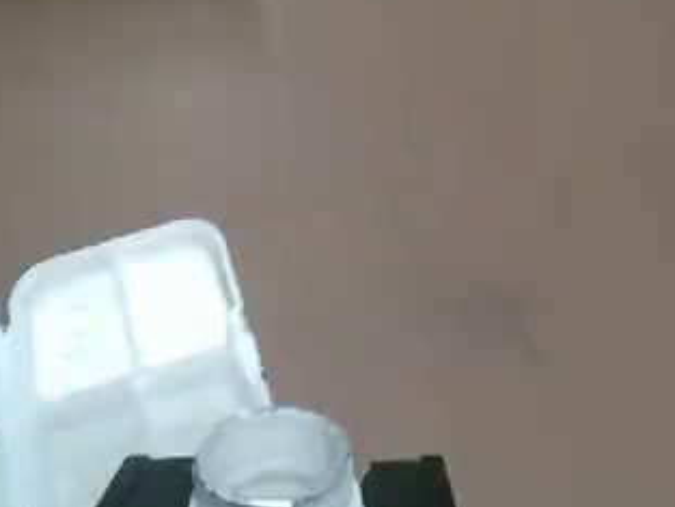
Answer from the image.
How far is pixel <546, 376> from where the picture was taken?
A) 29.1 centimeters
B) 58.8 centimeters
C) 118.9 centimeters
A) 29.1 centimeters
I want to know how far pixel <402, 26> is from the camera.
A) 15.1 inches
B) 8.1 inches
A) 15.1 inches
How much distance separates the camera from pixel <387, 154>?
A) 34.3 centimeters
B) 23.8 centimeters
A) 34.3 centimeters
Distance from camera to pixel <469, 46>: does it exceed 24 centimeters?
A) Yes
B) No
A) Yes
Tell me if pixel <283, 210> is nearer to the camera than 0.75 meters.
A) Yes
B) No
A) Yes
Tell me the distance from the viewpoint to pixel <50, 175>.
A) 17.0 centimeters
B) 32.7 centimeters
B) 32.7 centimeters
